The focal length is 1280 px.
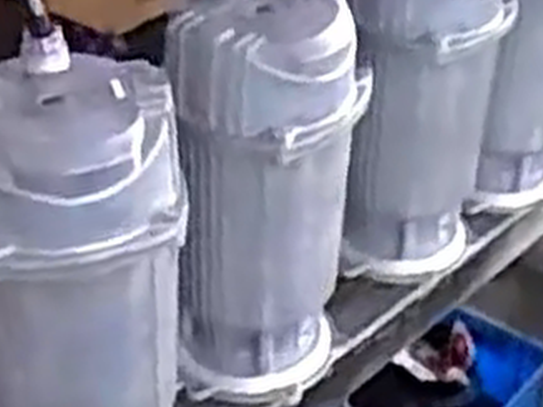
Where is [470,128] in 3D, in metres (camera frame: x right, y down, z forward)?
(0.160, -0.060, 1.029)

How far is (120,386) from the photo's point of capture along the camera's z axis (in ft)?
2.624

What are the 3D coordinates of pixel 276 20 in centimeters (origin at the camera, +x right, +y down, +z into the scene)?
(0.3, -11.7, 83.1)

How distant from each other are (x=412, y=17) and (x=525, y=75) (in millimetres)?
167

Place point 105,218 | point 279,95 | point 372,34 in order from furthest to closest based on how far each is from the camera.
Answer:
point 372,34, point 279,95, point 105,218

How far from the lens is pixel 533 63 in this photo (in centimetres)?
105.8

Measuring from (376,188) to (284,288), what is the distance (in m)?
0.140

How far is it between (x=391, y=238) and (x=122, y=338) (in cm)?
33.8

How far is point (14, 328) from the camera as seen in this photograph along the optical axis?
30.81 inches

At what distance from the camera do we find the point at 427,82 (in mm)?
942

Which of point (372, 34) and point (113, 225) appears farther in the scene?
point (372, 34)

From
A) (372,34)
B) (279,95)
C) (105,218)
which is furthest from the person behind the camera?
(372,34)

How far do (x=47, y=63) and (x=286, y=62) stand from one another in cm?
14.1

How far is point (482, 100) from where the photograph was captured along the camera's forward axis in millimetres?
1004

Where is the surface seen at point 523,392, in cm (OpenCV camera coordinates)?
(38.6, 29.3, 196.0)

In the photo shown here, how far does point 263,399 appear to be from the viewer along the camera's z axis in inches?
38.46

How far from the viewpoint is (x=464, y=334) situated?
2.079m

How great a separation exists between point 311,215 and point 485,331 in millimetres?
1270

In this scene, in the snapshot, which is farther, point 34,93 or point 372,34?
point 372,34

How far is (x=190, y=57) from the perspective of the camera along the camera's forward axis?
2.680 ft

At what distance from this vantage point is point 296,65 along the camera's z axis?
80.4 centimetres

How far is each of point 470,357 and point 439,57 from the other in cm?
120.9
